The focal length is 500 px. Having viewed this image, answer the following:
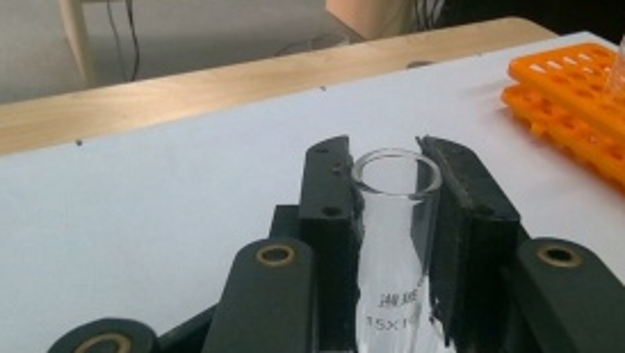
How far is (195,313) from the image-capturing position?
0.251 metres

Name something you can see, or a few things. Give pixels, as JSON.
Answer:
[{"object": "clear glass test tube", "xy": [398, 242]}]

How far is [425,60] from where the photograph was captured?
549 mm

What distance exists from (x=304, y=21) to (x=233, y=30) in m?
0.336

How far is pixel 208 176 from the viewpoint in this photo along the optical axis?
33.4 cm

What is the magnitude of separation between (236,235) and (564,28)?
1285mm

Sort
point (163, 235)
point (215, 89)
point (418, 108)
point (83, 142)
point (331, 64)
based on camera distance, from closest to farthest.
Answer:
point (163, 235) < point (83, 142) < point (418, 108) < point (215, 89) < point (331, 64)

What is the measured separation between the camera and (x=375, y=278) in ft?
0.297

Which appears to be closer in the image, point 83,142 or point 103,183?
point 103,183

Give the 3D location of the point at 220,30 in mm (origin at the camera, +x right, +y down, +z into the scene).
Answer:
(-380, -603, 2059)

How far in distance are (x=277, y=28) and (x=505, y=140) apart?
1855 millimetres

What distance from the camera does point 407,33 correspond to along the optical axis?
1879 millimetres

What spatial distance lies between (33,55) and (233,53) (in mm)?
718

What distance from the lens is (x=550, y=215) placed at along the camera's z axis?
1.088 ft

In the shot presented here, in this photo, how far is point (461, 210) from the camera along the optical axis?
0.081 metres

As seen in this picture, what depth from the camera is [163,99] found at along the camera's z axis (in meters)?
0.436

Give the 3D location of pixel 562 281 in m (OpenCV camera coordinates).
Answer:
(0.034, 0.014, 0.066)

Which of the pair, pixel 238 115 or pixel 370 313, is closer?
pixel 370 313
